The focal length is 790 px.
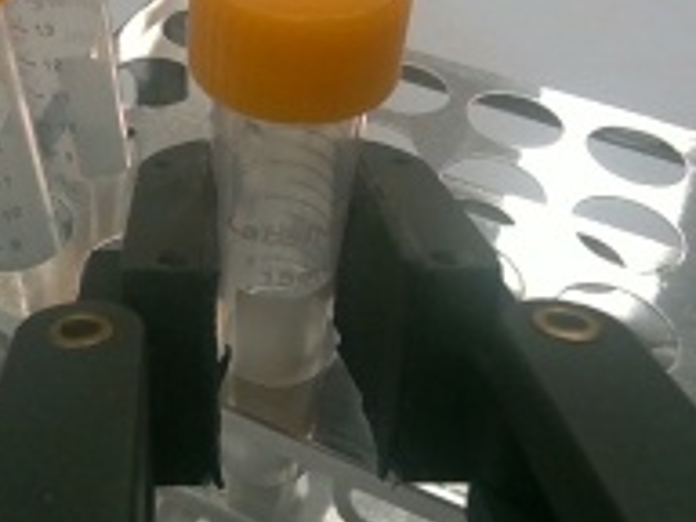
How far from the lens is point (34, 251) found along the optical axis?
0.392ft

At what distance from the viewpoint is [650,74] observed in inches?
12.64

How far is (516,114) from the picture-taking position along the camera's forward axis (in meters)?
0.17

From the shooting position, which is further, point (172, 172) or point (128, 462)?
point (172, 172)

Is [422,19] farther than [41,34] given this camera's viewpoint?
Yes

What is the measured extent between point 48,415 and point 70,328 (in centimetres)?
1.3

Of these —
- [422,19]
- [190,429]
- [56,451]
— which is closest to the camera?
[56,451]

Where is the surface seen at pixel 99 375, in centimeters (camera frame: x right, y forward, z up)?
(-2.1, 6.4, -1.0)

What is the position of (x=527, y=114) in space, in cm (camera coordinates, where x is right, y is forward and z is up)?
(3.6, 16.9, 3.1)

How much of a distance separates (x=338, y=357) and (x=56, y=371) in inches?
1.77

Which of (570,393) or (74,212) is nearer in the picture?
(570,393)

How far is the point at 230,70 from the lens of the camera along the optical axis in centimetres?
6.4

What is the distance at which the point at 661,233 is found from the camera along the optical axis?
145 millimetres

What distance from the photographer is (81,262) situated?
120mm

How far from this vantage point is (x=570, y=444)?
63 mm

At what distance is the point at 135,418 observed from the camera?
0.06 meters

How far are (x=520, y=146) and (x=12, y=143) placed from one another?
0.10m

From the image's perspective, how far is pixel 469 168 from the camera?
0.15m

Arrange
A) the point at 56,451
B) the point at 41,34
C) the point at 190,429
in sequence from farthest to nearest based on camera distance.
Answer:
the point at 41,34 > the point at 190,429 > the point at 56,451

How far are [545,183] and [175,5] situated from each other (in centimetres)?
8.9

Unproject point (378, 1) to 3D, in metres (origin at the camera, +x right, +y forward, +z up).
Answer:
(0.002, 0.063, 0.021)

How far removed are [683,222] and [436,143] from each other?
0.145 ft

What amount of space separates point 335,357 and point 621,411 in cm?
4.3
